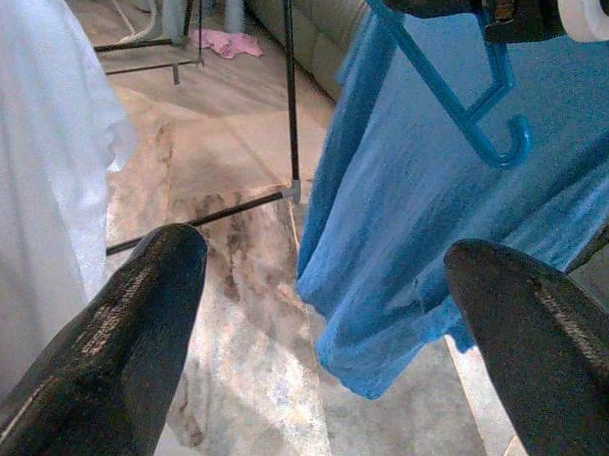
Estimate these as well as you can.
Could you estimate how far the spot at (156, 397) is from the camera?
71 mm.
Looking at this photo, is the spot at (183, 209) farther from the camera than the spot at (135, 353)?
Yes.
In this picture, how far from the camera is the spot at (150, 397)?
68 mm.
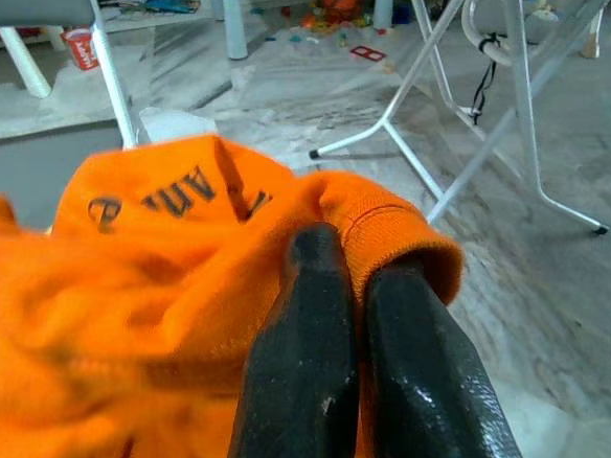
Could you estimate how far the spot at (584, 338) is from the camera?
866 mm.
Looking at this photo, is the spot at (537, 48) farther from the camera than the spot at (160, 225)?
Yes.
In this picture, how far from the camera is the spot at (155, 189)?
164 mm.
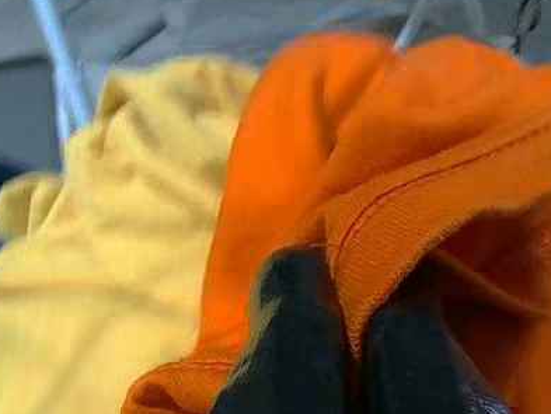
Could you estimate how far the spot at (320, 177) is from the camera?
125 mm.
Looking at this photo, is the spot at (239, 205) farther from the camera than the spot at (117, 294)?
No.
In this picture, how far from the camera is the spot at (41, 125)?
597 mm.
